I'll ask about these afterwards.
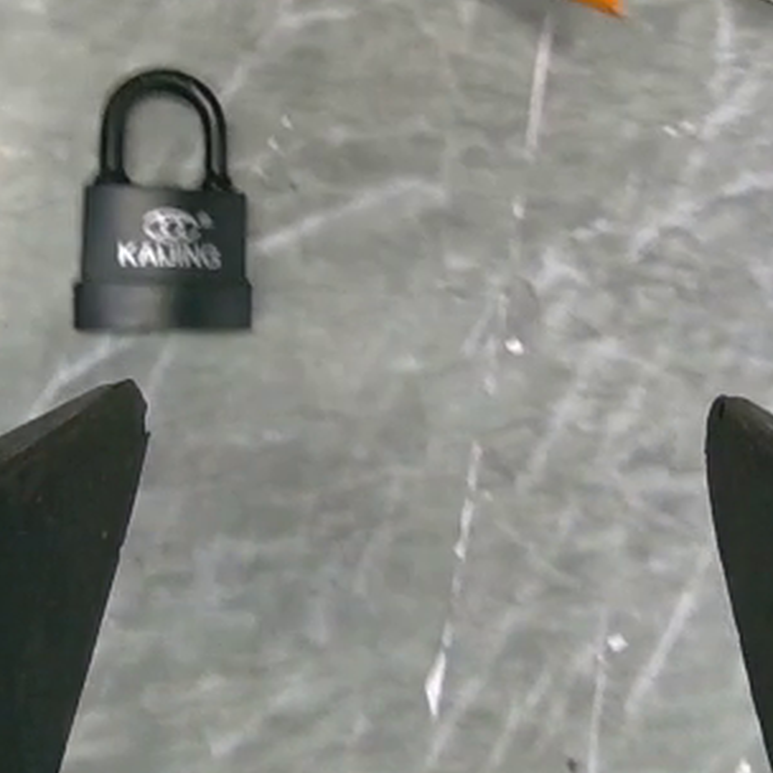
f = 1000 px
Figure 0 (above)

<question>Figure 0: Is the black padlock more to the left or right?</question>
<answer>Left</answer>
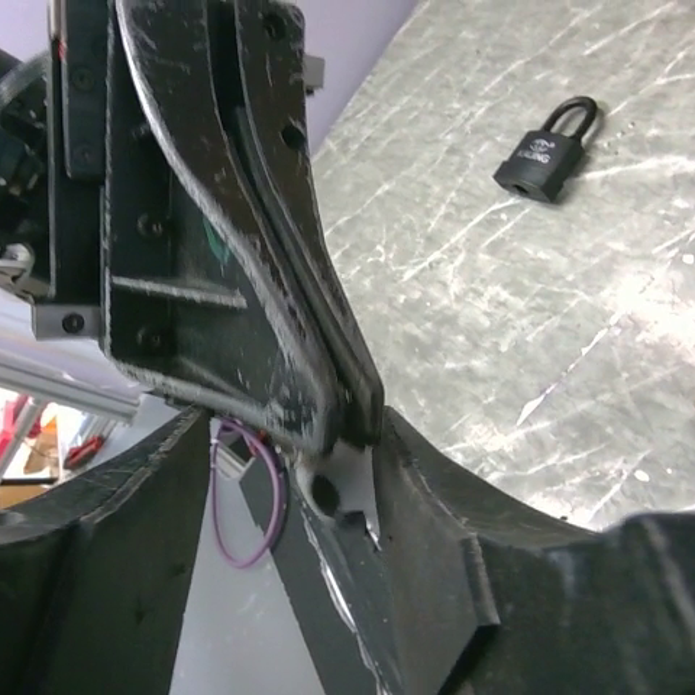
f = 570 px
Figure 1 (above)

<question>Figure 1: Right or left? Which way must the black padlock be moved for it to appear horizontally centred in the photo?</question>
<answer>Left</answer>
